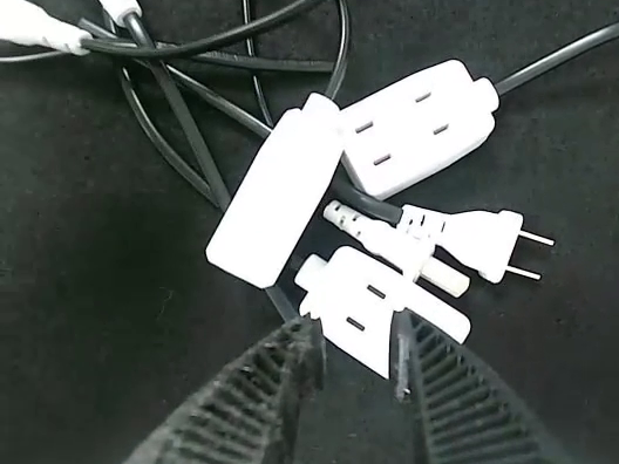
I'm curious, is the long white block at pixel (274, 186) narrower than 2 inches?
Yes
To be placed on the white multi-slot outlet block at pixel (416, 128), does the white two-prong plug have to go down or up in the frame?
up
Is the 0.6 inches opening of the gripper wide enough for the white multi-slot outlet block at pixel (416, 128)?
No
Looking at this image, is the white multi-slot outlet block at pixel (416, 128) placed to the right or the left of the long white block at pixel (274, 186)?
right
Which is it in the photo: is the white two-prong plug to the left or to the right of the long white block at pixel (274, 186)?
right
